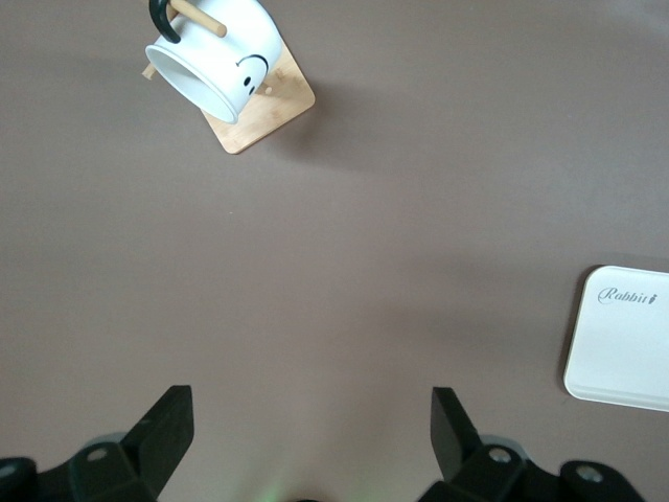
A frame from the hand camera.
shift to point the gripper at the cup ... Left by 0.091 m, then up by 0.199 m
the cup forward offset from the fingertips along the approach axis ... 0.189 m
